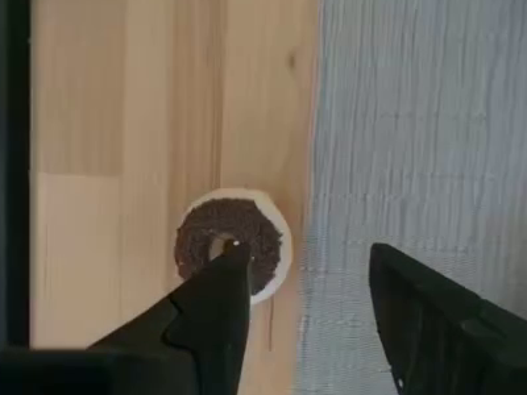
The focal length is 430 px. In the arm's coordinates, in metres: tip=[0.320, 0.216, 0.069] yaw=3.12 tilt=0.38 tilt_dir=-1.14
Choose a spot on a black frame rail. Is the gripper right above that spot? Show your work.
Black frame rail: pixel (0, 159)
Where the gripper would land: (331, 240)
Offset right in the picture ≈ -0.151 m
Offset up in the picture ≈ 0.035 m
Picture right, in the arm's axes = (cos(yaw), sin(yaw)) = (cos(3.12), sin(3.12)) = (-1.000, 0.022)
Picture up, in the arm's axes = (-sin(yaw), cos(yaw)) = (-0.022, -1.000)
Move = offset right · picture right + offset up · picture up = -0.151 · (-1.000, 0.022) + 0.035 · (-0.022, -1.000) = (0.150, -0.038) m
Target = tip + move = (0.320, 0.216) + (0.150, -0.038) = (0.470, 0.178) m
Length of the move = √(0.150² + (-0.038)²) = 0.155 m
Lined up (within 0.02 m)? 0.155 ≥ 0.02, so no
